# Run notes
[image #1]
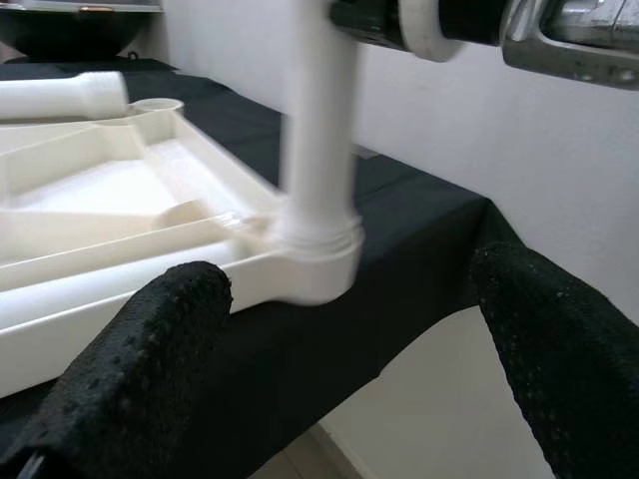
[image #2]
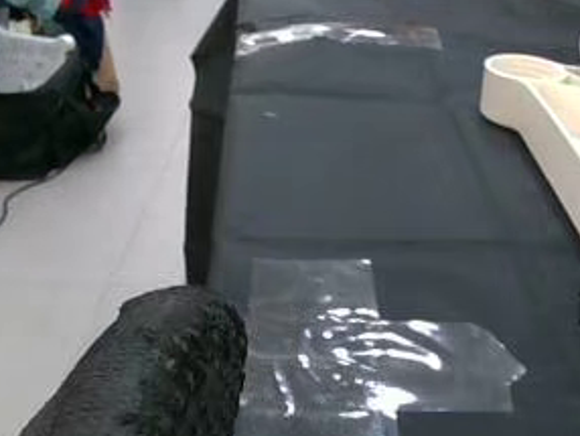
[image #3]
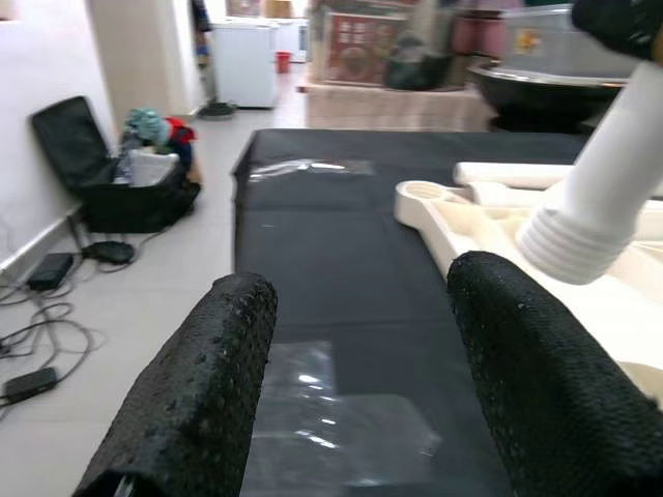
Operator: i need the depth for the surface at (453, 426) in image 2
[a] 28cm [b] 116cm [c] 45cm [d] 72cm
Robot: a
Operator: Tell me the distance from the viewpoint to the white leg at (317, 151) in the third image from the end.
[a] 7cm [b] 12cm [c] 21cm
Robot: c
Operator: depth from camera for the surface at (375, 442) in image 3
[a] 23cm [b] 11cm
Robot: a
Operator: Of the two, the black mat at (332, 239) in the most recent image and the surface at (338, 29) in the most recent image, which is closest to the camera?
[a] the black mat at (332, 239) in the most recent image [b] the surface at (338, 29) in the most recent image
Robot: a
